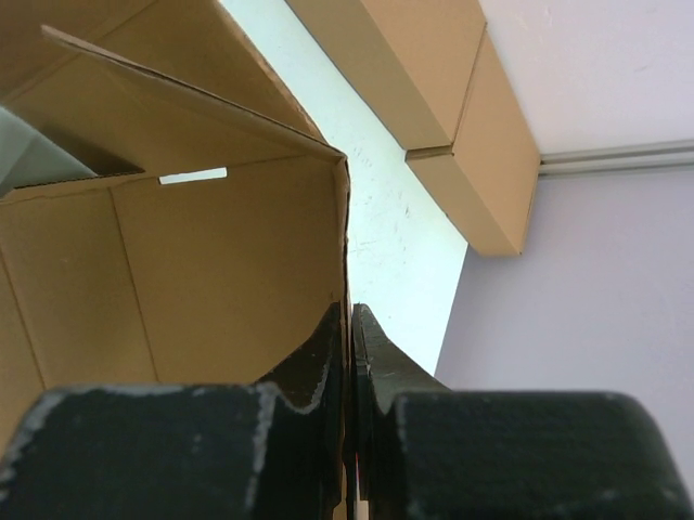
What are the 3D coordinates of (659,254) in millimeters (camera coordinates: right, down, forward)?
(410, -12, 559)

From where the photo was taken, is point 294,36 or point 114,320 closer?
point 114,320

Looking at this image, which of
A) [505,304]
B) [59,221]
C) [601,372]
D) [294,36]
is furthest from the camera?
[505,304]

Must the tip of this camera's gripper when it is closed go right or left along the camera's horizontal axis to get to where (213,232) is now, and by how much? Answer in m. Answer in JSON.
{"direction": "left", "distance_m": 0.066}

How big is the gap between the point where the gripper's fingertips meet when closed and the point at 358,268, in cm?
29.5

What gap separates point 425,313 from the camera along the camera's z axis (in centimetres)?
55.7

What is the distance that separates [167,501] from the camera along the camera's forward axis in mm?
29

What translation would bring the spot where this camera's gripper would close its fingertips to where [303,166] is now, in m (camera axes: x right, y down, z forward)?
(-0.017, -0.053, 0.009)

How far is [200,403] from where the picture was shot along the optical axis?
0.033m

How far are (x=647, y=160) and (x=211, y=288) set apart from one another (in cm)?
64.8

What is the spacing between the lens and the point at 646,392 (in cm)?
50.4

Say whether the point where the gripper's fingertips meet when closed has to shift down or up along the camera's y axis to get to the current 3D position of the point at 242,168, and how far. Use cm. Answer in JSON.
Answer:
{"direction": "up", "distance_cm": 5.7}

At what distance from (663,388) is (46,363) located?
609 millimetres

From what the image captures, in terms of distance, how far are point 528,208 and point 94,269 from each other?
0.599 metres

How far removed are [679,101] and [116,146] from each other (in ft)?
2.084

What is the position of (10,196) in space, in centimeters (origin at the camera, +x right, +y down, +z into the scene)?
(-18.2, -3.5, 22.4)

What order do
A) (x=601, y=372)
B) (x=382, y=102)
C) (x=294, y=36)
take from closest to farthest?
(x=294, y=36) → (x=382, y=102) → (x=601, y=372)

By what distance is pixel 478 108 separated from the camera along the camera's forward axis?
504 mm

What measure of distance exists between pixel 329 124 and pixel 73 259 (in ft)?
0.804

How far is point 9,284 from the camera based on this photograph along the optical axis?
0.230 meters

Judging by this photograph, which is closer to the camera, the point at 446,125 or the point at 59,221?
the point at 59,221

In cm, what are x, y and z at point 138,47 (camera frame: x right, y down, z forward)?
(-8.8, -8.9, 17.3)

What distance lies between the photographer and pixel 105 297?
256mm

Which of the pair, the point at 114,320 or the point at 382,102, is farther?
the point at 382,102

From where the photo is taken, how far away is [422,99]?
16.09 inches

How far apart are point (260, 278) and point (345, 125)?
0.881ft

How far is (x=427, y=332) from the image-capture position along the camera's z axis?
1.843 ft
